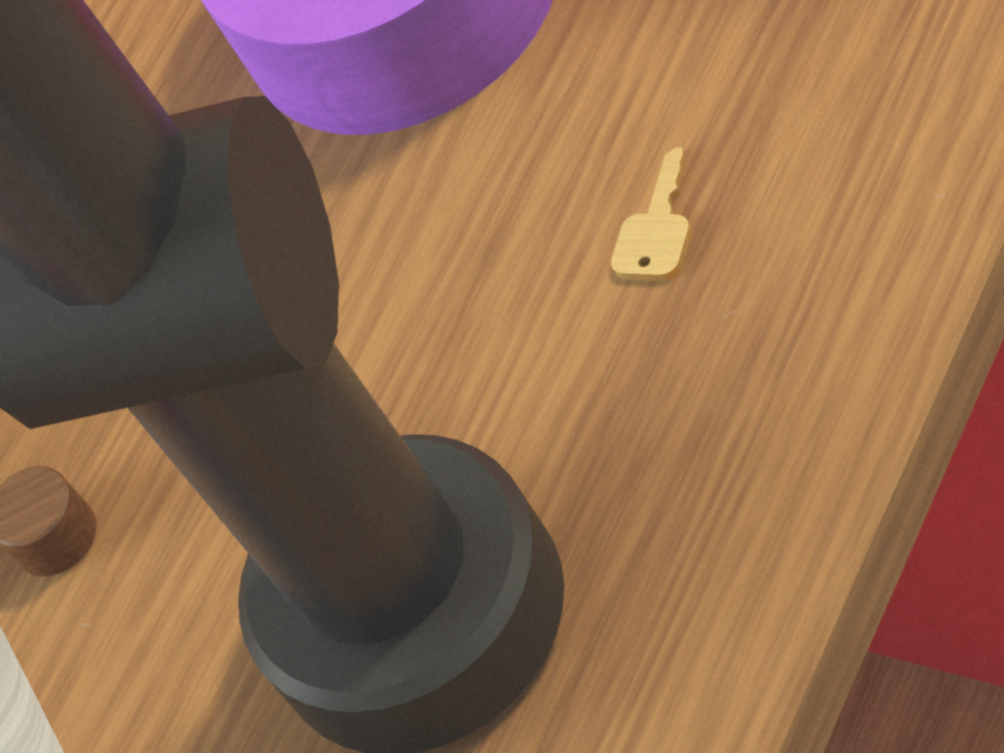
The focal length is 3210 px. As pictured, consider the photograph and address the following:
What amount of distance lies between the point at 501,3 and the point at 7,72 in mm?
347

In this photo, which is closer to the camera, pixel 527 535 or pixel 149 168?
pixel 149 168

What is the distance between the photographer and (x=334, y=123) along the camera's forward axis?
103.5cm

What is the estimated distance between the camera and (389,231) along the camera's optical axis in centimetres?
100.9

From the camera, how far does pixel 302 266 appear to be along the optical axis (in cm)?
77.7

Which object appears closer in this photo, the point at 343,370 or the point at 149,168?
the point at 149,168

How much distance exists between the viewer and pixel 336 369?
0.820 m

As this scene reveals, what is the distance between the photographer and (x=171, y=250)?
743 millimetres

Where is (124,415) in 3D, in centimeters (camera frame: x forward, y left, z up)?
(100.7, 11.9, -1.2)

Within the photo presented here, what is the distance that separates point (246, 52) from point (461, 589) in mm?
227

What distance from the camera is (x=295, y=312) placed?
0.766 m

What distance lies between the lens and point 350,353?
0.988 metres

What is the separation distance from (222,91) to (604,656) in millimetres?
273

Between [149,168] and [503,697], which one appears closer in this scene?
[149,168]

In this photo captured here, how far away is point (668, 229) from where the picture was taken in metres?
0.966

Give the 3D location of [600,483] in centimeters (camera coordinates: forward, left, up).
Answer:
(92.9, -2.9, -3.1)

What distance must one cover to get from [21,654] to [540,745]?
17.7 centimetres
